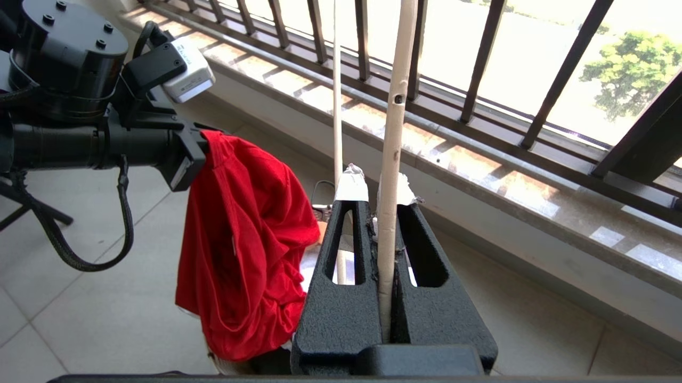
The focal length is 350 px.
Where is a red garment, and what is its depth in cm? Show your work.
Position in the image: (252, 229)
Endpoints: (222, 358), (267, 153)
Apparent span = √((267 - 222)² + (358 - 153)²) = 210 px
Actual span ≈ 28.7 cm
Depth = focal length × actual span / apparent span = 350 × 28.7 / 210 = 47.8 cm
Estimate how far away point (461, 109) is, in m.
0.729
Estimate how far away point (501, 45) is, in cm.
60.0
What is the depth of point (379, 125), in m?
0.809
